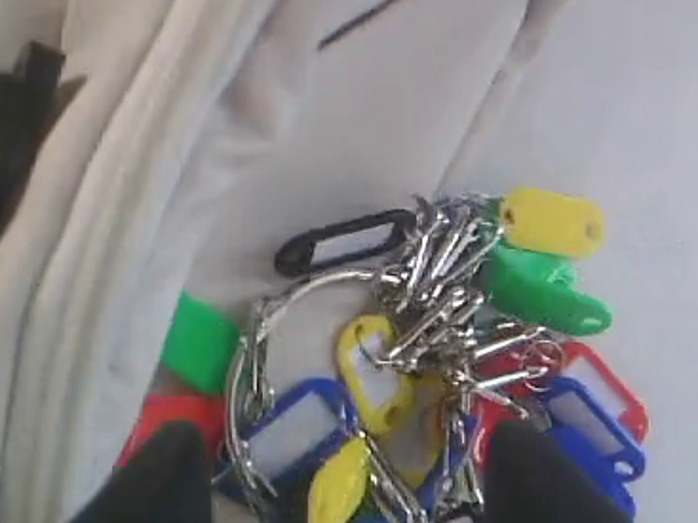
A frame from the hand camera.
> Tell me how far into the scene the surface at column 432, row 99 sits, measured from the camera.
311 millimetres
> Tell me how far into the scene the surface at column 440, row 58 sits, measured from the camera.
310 millimetres
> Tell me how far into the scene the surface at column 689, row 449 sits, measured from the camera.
350 millimetres
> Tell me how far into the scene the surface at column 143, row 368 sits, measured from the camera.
150 millimetres
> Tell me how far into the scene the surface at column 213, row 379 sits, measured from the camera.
284 millimetres
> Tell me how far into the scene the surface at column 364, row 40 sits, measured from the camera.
297 millimetres
